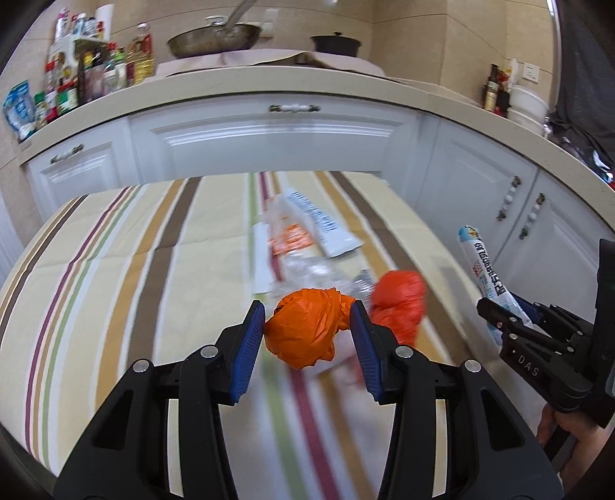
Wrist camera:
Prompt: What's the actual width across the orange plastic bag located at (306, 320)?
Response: It's about 3 cm across.

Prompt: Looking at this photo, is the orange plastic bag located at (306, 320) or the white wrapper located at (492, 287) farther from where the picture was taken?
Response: The white wrapper is further away.

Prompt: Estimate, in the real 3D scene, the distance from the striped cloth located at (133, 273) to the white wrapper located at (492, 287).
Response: I get 38 cm.

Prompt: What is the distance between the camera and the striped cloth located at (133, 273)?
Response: Close to 22 cm.

